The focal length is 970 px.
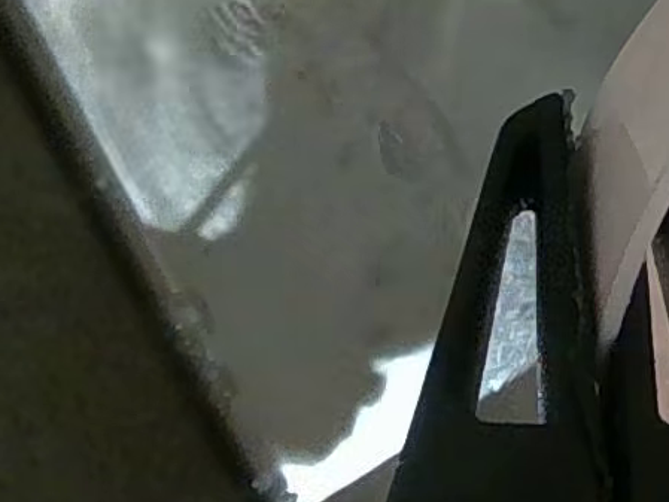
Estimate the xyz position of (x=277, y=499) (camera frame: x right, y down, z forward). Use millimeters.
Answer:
(-22, 105, 429)

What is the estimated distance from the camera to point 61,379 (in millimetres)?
327

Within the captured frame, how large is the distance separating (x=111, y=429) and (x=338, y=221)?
0.475 ft

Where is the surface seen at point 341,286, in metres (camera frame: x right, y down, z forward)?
(0.005, 0.015, 0.436)

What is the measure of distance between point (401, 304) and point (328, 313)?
0.032m

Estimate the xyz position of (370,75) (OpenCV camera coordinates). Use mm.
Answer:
(18, -81, 445)

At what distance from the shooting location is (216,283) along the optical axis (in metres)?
0.441

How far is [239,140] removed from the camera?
44.7cm

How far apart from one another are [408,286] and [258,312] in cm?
6.7

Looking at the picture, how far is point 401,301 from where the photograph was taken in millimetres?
433

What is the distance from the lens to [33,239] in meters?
0.369

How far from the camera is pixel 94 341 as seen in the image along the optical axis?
0.369 metres

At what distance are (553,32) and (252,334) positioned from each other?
0.637ft

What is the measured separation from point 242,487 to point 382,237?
121 mm

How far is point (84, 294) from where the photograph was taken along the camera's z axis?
385 millimetres

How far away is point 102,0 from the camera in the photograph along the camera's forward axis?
460 millimetres

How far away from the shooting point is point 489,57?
0.440 meters
